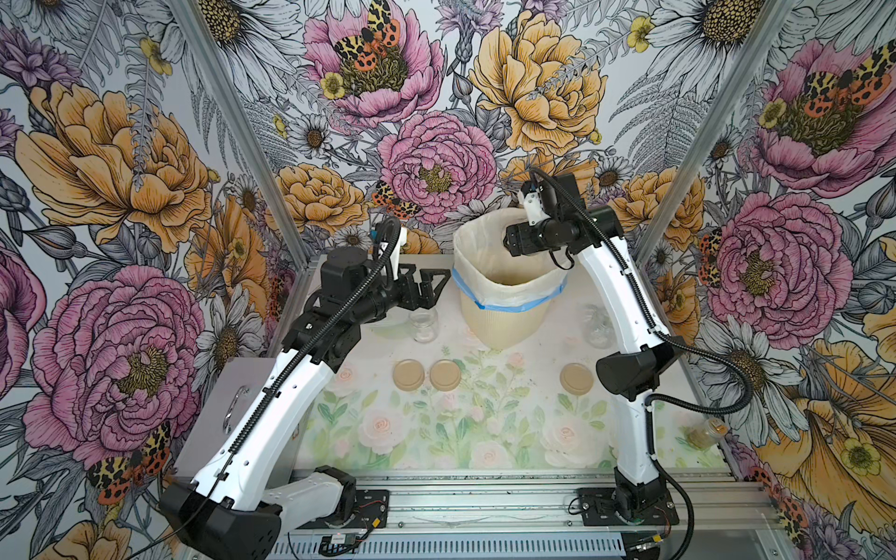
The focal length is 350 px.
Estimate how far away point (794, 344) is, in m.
0.710
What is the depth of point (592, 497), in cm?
76.1
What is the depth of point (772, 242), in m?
0.757
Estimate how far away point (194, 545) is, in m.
0.412
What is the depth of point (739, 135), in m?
0.843
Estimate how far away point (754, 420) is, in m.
0.806
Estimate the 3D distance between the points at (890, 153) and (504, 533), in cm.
93.8
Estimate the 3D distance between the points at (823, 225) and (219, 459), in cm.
102.5
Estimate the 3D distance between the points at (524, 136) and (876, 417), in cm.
87.8
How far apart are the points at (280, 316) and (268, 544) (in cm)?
80.6
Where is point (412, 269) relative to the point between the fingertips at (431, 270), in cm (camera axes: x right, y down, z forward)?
-3.9, -0.3, 2.5
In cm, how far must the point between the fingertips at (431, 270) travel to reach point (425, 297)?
10.0
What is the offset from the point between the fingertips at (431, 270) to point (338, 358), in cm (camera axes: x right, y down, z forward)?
-11.7, 13.5, -18.6
